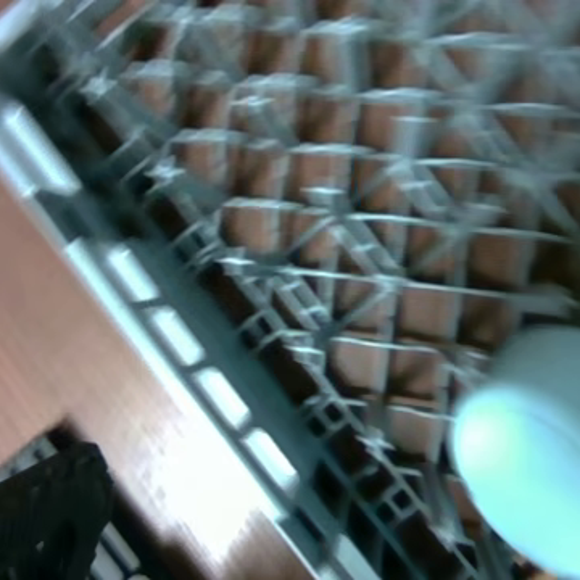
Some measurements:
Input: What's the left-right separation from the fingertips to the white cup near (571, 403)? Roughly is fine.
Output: Seen from the wrist camera, the white cup near (571, 403) is offset from the fingertips by 4 inches right.
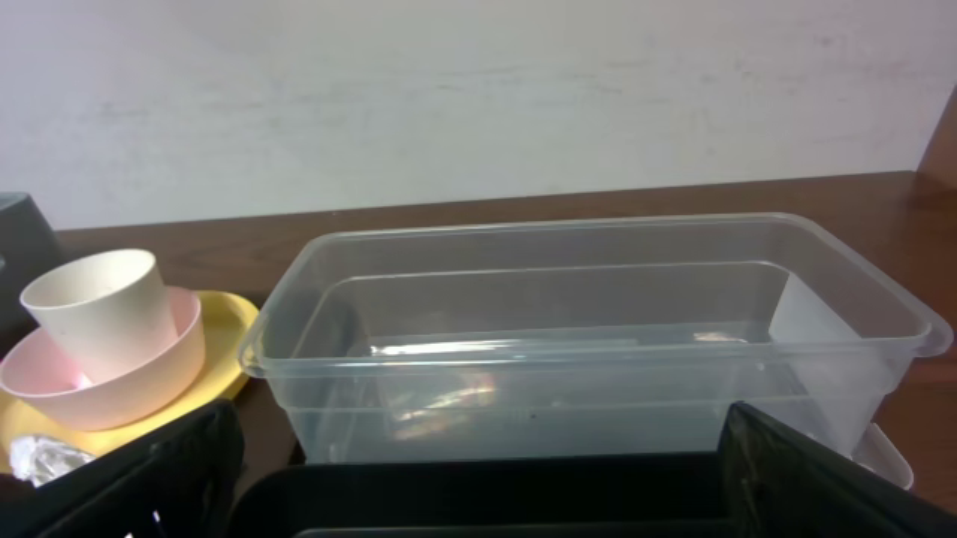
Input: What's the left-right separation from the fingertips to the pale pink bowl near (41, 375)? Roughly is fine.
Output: Seen from the wrist camera, the pale pink bowl near (41, 375) is offset from the fingertips by 11 inches left.
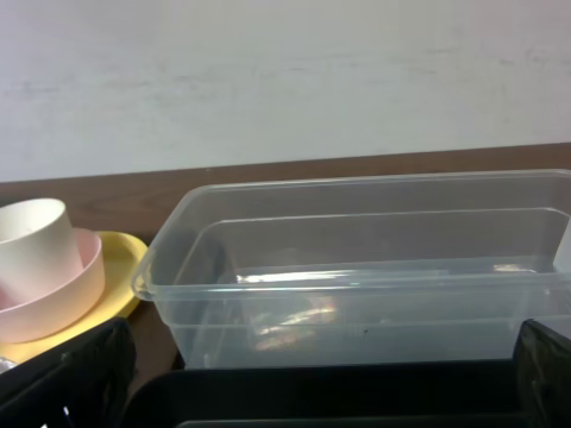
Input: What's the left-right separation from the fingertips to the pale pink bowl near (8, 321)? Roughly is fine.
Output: Seen from the wrist camera, the pale pink bowl near (8, 321) is offset from the fingertips by 9 inches left.
